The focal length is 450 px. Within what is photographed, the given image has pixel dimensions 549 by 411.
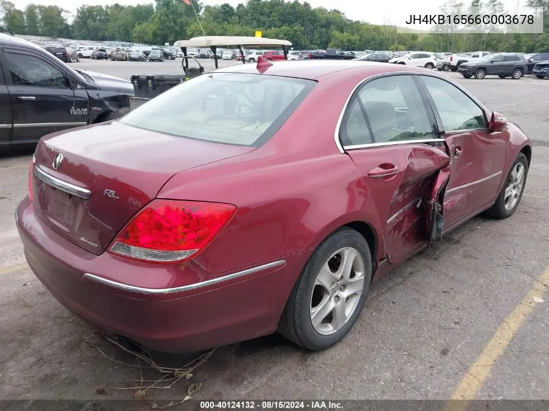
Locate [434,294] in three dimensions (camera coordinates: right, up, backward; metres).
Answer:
(1.15, -0.64, -3.21)

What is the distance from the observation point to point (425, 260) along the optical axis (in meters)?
3.75

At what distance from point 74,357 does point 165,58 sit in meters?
65.8

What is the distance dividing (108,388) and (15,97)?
5476 millimetres

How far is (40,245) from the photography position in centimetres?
225

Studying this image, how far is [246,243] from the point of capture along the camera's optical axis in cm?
197

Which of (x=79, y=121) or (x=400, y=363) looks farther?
(x=79, y=121)

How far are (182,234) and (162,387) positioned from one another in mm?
918

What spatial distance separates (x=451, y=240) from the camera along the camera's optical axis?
4.16 meters

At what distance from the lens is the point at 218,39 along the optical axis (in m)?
9.76

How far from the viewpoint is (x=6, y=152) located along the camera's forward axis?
7129mm

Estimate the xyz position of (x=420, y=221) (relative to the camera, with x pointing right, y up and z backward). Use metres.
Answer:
(1.03, -0.11, -3.17)

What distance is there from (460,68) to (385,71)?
32.1 m

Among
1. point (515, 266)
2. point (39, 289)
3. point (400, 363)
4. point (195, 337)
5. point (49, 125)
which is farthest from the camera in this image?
point (49, 125)

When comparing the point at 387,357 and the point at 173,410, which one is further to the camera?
the point at 387,357

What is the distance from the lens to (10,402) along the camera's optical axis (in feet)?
7.00

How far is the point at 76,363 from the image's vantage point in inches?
94.6

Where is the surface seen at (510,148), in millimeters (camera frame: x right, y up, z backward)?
(2268, 548, -4301)

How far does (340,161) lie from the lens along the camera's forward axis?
2418 mm

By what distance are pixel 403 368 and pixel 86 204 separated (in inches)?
72.4

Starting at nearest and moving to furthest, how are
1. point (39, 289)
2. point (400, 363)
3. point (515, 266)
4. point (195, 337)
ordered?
1. point (195, 337)
2. point (400, 363)
3. point (39, 289)
4. point (515, 266)

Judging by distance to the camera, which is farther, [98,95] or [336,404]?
[98,95]

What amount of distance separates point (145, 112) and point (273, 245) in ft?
4.92
